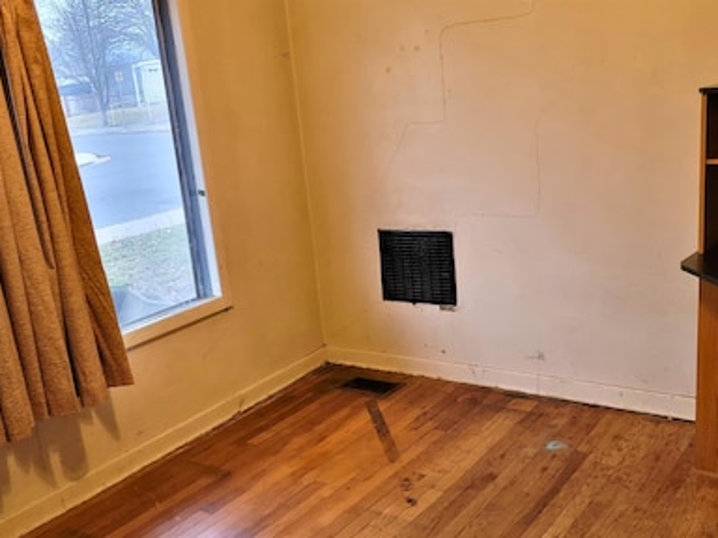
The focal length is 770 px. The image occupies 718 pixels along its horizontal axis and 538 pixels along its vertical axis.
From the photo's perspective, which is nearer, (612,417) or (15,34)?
(15,34)

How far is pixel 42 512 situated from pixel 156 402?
0.57m

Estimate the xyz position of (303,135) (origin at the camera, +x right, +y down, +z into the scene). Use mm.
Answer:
(-259, -625, 3585)

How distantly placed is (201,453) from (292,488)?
51 cm

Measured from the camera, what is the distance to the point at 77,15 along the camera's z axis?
266cm

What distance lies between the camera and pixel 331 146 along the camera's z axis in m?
3.52

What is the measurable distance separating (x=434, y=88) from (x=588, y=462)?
1575 mm

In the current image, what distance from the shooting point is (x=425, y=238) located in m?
3.39

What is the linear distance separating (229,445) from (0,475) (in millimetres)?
857

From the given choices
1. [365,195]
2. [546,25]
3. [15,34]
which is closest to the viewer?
[15,34]

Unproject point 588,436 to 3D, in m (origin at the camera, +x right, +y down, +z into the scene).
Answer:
(0.84, 0.62, 2.84)

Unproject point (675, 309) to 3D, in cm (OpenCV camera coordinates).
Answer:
(116, 15, 283)

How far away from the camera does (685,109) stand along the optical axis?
8.66 ft

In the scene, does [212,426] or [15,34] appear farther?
[212,426]

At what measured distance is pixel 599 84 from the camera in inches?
109

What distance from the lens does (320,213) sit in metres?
3.66

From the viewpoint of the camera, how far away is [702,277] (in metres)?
2.17

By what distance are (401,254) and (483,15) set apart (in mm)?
1090

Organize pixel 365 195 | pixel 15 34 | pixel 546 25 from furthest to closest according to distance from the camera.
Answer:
pixel 365 195, pixel 546 25, pixel 15 34

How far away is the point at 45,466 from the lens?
2577 millimetres

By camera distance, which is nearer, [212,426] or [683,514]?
[683,514]

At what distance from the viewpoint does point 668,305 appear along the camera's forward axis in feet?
9.31

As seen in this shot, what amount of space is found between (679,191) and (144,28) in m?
2.06
